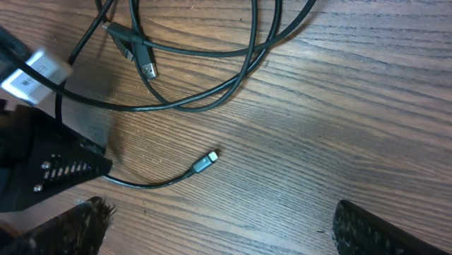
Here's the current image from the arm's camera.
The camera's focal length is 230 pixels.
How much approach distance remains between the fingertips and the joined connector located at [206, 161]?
The joined connector located at [206, 161] is 10.4 centimetres ahead.
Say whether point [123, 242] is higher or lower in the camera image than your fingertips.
In the camera image, point [123, 242] appears lower than the fingertips.
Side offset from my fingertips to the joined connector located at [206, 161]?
From here, 1.6 centimetres left.
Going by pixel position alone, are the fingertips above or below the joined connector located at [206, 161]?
The fingertips appear below the joined connector located at [206, 161] in the picture.
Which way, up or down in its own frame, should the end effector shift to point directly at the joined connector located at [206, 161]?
In the gripper frame, pointing straight at the joined connector located at [206, 161] requires the gripper to move down.
